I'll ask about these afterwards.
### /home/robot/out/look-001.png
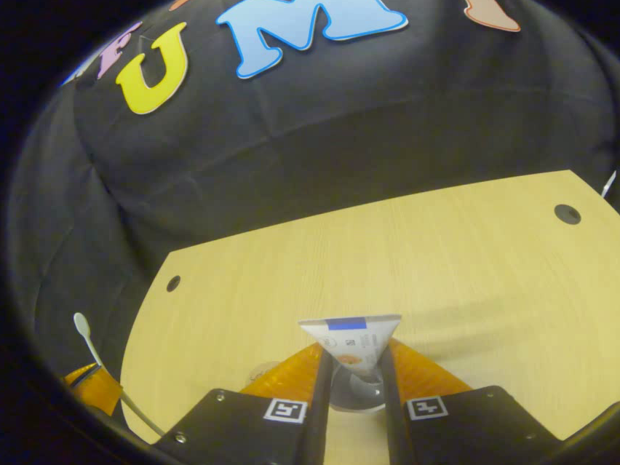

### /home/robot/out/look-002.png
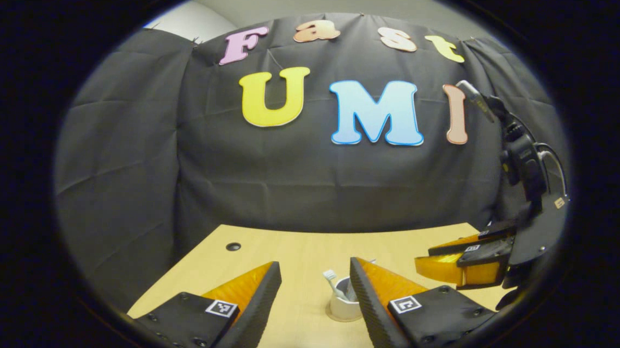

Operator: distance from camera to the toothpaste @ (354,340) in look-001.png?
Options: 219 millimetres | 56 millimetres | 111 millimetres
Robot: 111 millimetres
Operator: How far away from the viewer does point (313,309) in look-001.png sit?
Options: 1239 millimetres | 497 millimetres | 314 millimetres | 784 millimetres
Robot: 314 millimetres
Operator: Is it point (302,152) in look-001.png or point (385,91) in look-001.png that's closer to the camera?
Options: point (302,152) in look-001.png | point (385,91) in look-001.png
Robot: point (385,91) in look-001.png
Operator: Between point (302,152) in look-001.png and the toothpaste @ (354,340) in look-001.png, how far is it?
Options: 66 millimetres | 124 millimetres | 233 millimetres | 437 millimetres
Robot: 437 millimetres
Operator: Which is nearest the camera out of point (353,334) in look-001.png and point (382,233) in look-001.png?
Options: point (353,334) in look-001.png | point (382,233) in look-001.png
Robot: point (353,334) in look-001.png
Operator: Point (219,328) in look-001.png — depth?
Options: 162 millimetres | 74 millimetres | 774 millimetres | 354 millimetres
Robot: 354 millimetres
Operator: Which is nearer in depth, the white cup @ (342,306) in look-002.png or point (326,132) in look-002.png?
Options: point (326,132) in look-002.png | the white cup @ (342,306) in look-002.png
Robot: the white cup @ (342,306) in look-002.png
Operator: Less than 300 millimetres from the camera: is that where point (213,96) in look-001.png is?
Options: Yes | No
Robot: No
